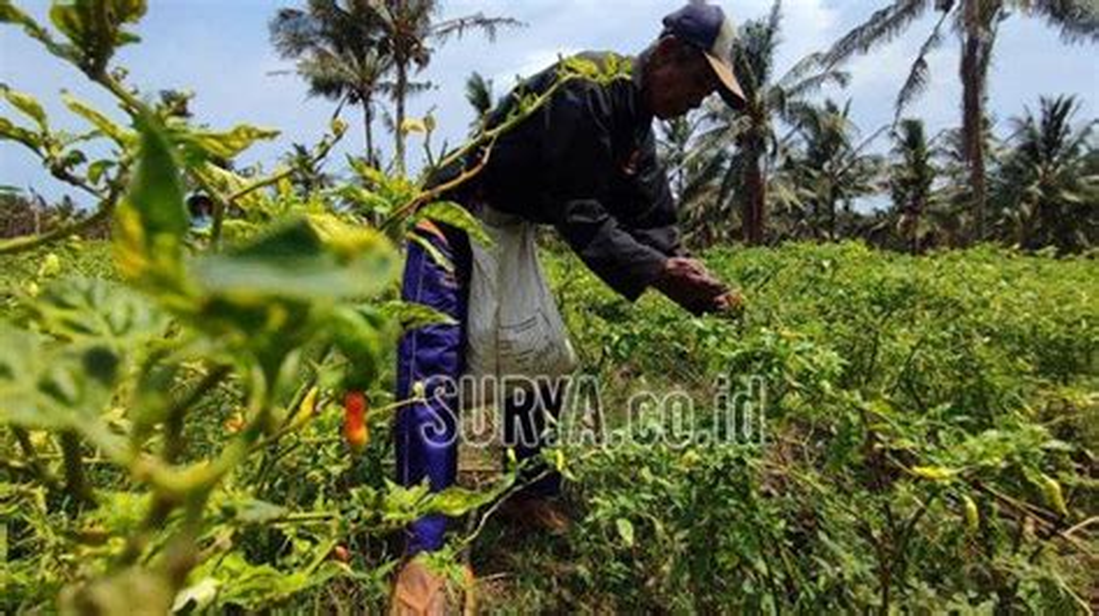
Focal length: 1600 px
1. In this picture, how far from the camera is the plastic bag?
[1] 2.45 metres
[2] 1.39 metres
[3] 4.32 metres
[3] 4.32 metres
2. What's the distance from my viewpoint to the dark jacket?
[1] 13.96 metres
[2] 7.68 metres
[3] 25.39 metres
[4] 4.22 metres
[4] 4.22 metres
